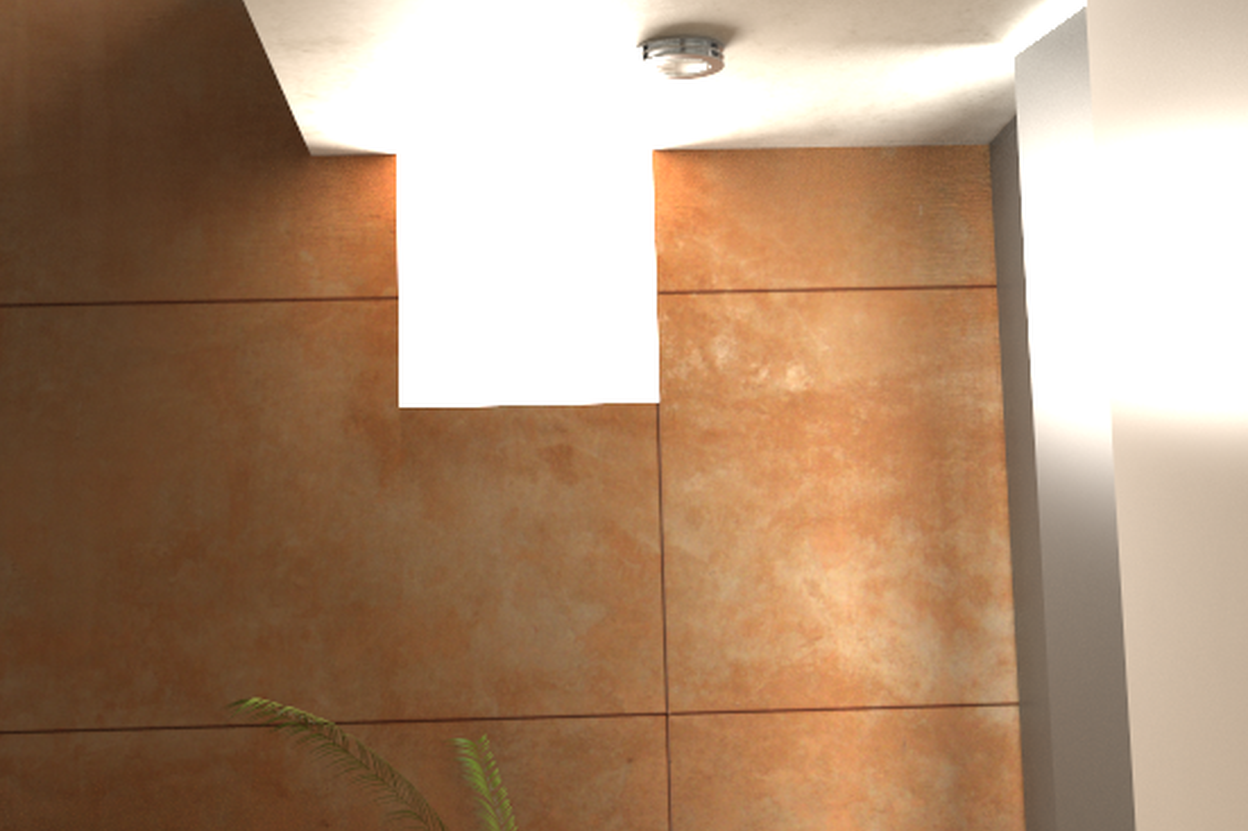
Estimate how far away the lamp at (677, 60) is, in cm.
394.8
